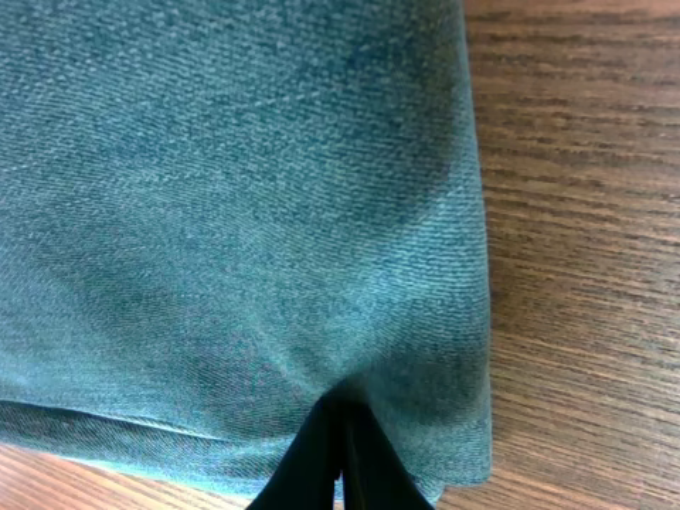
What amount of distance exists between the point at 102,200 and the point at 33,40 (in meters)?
0.031

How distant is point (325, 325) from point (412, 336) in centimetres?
1.7

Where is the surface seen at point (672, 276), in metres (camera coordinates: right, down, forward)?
(0.048, 0.003, 0.066)

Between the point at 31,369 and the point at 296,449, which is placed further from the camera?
the point at 31,369

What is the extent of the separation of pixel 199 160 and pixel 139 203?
0.019m

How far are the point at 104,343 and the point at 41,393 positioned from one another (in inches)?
1.65

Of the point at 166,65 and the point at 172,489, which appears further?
the point at 172,489

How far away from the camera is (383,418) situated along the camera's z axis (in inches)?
3.71

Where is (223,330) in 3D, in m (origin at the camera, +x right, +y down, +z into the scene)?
(-0.025, 0.016, 0.100)

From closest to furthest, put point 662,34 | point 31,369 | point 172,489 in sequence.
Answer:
point 662,34, point 31,369, point 172,489

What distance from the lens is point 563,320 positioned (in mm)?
75

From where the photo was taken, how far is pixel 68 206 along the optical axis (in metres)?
0.098

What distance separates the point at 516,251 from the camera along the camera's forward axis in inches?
2.90

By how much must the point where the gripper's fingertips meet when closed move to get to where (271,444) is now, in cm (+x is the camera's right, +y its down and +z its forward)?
(-1.7, 1.1, 1.5)

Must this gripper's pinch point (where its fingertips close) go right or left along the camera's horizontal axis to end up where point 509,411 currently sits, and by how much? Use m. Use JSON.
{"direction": "right", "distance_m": 0.032}

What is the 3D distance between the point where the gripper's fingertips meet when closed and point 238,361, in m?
0.026

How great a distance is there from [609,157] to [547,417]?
48mm

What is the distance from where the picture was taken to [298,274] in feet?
0.277

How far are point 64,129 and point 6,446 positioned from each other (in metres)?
0.178

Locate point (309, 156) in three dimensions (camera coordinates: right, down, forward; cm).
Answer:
(-0.5, -1.6, 7.4)

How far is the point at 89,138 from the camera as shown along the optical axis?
0.088 meters

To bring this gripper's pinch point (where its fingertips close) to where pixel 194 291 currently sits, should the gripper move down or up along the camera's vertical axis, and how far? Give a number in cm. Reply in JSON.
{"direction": "up", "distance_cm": 2.7}

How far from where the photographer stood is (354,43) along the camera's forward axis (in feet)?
0.213

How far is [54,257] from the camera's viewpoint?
0.351 ft

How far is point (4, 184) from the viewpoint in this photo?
0.102 m

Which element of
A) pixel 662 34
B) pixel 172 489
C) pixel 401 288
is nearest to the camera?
pixel 662 34
